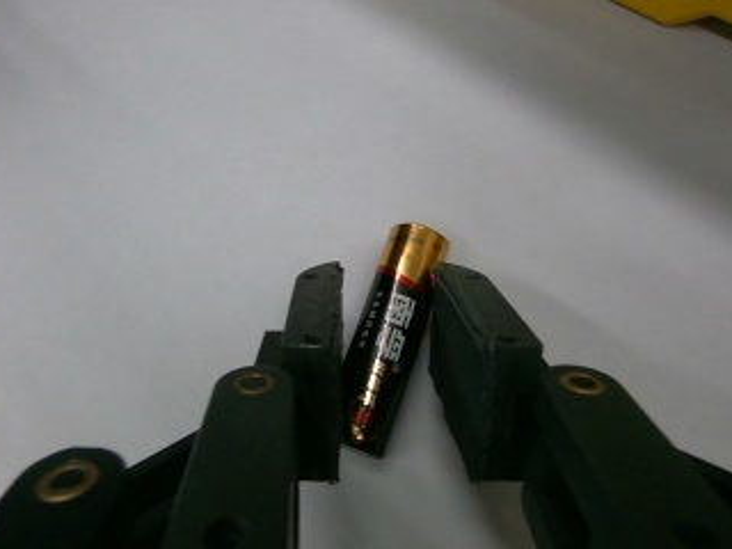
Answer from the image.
Based on this photo, what's the distance between pixel (438, 314) and pixel (616, 298), in inches? Roughly is fine. Write numbers in words.
=> Two inches
So how far is pixel (328, 117) from pixel (538, 495), in inches? Roughly is fine. Write numbers in words.
=> Four inches
Of pixel (328, 117) and pixel (616, 298), which sits deeper in the scene?
=> Pixel (328, 117)
